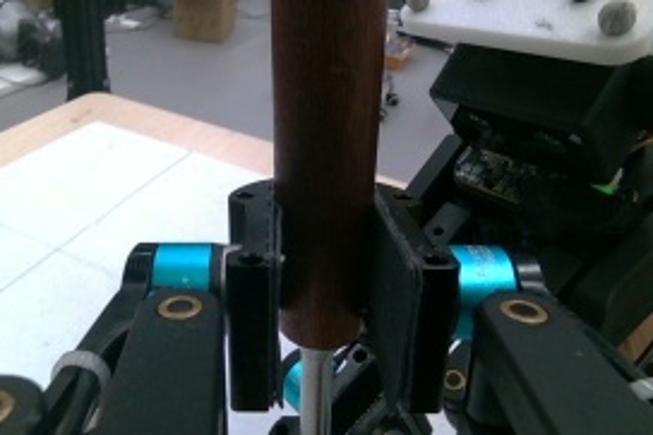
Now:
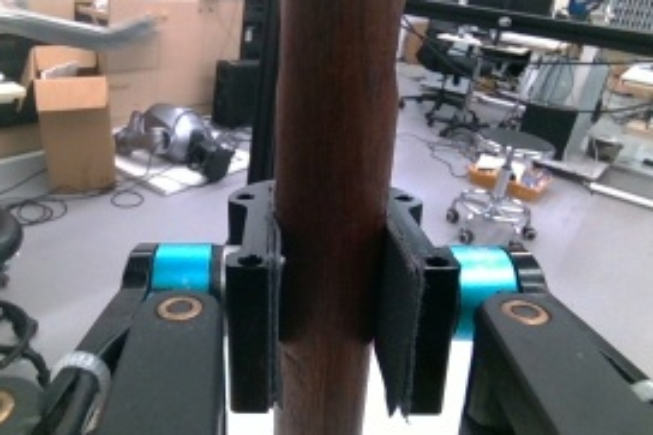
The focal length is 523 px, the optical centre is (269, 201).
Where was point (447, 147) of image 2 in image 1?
hidden
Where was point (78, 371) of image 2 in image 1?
on the gripper
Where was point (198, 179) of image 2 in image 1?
[35, 76]
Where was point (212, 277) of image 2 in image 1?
on the gripper
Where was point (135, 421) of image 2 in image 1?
on the gripper
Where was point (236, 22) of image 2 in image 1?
out of view
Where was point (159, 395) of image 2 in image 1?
on the gripper
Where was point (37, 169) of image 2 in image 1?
out of view
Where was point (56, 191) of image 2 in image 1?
out of view
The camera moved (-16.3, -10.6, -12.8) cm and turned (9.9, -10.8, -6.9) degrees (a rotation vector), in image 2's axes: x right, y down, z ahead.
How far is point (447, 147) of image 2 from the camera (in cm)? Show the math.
Same point in image 1: hidden, so can't triangulate
Estimated depth: about 346.8 cm
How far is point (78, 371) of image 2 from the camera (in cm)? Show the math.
Same point in image 1: it moves with the camera, so can't triangulate
Estimated depth: about 6.3 cm
